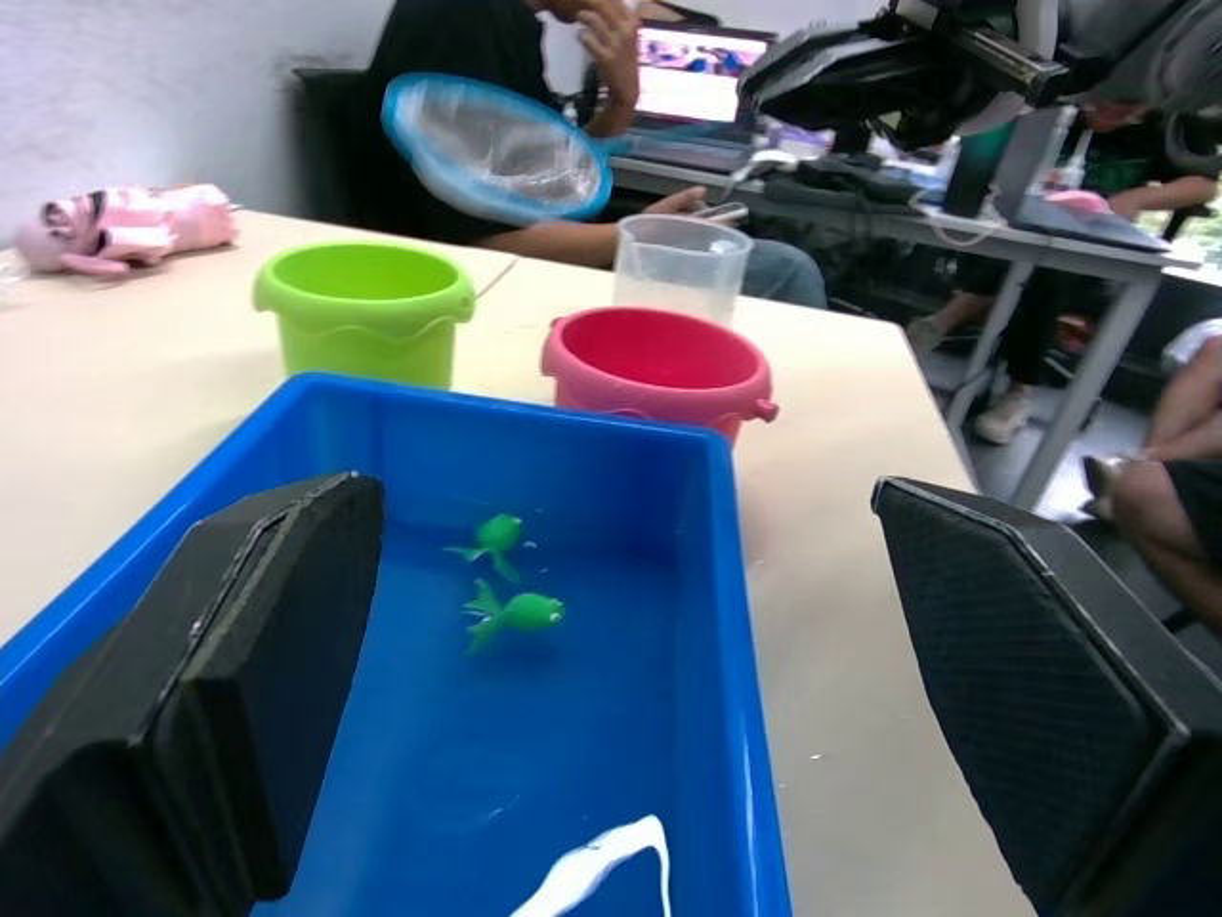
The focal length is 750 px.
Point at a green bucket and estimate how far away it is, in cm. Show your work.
Location: (375, 310)
Edge pixels: (255, 300), (460, 321)
Size in the image = sqrt((460 - 255)^2 + (321 - 300)^2) = 206 px
True size ≈ 10.4 cm
Depth = focal length * true size / size in the image = 750 * 10.4 / 206 = 37.9 cm
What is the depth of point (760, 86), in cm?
30.4
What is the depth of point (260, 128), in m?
0.917
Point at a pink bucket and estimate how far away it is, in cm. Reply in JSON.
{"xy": [673, 367], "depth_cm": 42.0}
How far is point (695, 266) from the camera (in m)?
0.474
